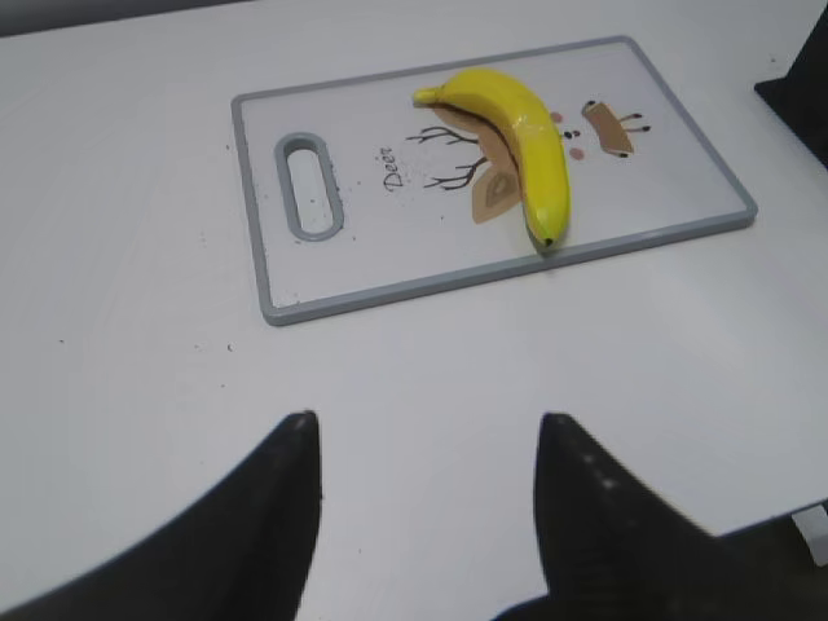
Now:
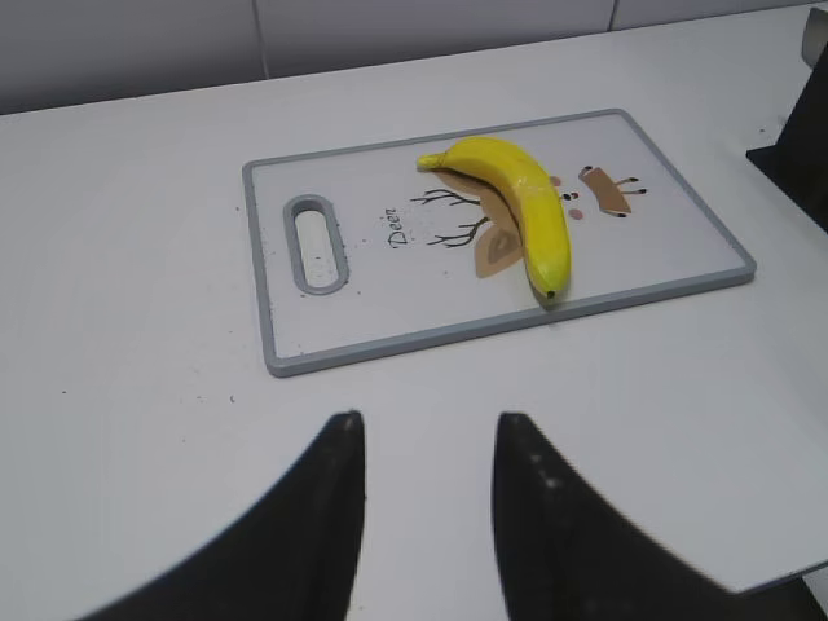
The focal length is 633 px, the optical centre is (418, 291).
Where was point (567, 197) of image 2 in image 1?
[568, 135]
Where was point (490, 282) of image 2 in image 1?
[488, 227]
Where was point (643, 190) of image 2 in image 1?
[647, 127]
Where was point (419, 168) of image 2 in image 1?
[416, 104]
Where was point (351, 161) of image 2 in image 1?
[344, 94]
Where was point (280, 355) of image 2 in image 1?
[276, 304]
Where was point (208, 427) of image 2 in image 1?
[208, 377]
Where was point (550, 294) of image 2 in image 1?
[548, 241]
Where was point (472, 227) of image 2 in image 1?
[470, 168]
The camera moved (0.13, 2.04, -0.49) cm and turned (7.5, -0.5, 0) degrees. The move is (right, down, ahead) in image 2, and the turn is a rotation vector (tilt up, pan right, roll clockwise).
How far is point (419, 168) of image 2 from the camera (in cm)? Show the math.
Same point in image 1: (416, 104)
Lens distortion: small
Without the rotation = (416, 104) rotated by (-7.5, 0.5, 0) degrees = (422, 191)
Disparity in y = 191 - 168 = 23 px
Pixels from centre = 191 - 291 = -100 px
Depth = (focal length · move down - pixels from centre · move ahead) / disparity = (633 · 2.04 - (-100) · (-0.49)) / 23 = (1291.32 - 49) / 23 = 1242.32 / 23 = 54.0 cm
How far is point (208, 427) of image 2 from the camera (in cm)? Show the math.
Same point in image 1: (208, 377)
Lens distortion: small
Without the rotation = (208, 377) rotated by (-7.5, 0.5, 0) degrees = (209, 463)
Disparity in y = 463 - 427 = 36 px
Pixels from centre = 463 - 291 = 172 px
Depth = (focal length · move down - pixels from centre · move ahead) / disparity = (633 · 2.04 - 172 · (-0.49)) / 36 = (1291.32 - (-84.28)) / 36 = 1375.6 / 36 = 38.2 cm
